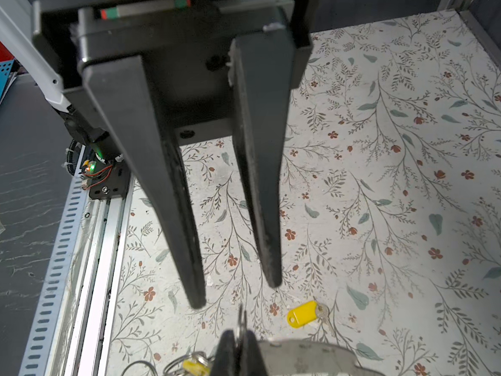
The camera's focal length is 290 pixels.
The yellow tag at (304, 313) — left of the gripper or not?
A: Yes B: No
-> B: No
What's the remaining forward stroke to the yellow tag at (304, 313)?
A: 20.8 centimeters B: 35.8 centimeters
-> A: 20.8 centimeters
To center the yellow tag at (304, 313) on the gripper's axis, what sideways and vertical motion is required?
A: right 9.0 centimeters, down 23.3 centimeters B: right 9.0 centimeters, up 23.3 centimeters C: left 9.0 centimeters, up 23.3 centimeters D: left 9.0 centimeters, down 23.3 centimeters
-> A: right 9.0 centimeters, down 23.3 centimeters
